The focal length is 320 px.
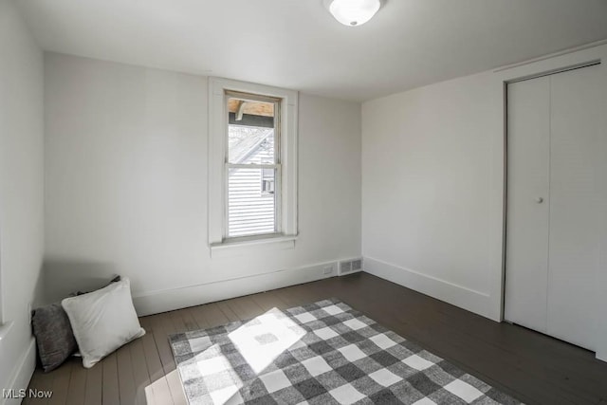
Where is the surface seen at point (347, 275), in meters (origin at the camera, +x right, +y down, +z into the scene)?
(0.61, 1.01, 4.41)

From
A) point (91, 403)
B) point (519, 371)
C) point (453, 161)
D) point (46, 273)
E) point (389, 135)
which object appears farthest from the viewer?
point (389, 135)

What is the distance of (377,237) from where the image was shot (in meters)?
4.37

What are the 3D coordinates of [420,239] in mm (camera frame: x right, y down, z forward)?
(1390, 439, 3785)

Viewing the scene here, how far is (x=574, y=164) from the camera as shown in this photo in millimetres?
2594

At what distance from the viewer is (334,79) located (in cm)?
341

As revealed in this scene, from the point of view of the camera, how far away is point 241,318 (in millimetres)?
3094

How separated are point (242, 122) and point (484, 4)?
2.55 m

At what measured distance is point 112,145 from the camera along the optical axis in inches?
115

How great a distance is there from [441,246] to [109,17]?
3.61m

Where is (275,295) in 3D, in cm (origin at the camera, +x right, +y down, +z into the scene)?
(-32, 107, 368)

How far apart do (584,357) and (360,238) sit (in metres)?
2.63

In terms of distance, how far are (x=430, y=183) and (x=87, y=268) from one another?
358cm

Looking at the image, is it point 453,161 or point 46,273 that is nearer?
point 46,273

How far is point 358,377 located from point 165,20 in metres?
2.75

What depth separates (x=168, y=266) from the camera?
127 inches

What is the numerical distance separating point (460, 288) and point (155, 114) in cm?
358

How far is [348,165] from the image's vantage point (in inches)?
175

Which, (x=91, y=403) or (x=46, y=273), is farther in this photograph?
(x=46, y=273)

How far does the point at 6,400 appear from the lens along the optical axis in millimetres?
1687

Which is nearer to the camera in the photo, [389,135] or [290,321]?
[290,321]

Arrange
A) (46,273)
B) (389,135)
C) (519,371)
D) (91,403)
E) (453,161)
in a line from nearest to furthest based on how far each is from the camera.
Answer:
(91,403) < (519,371) < (46,273) < (453,161) < (389,135)

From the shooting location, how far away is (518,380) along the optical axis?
84.9 inches
